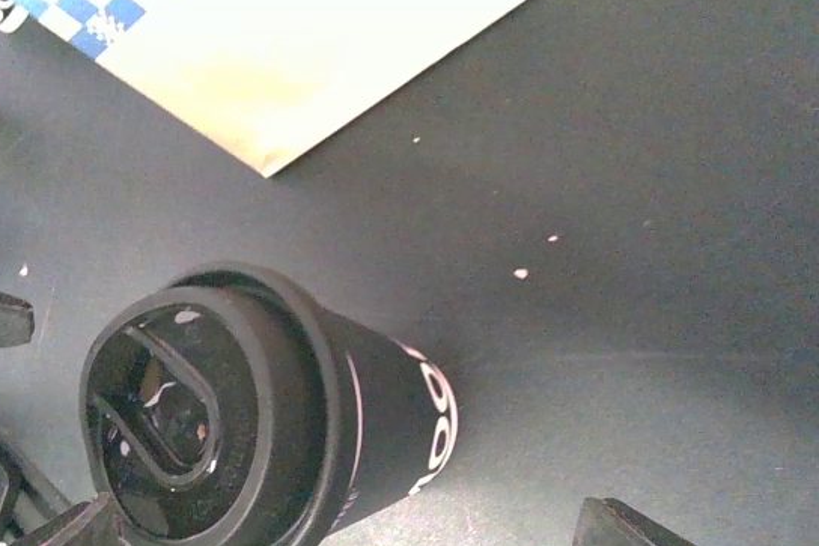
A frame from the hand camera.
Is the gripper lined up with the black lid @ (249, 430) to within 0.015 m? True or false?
false

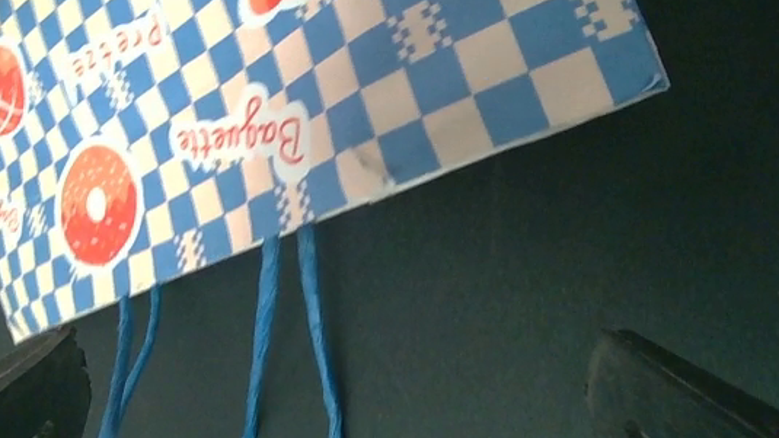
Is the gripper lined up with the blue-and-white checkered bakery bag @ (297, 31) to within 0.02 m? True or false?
false

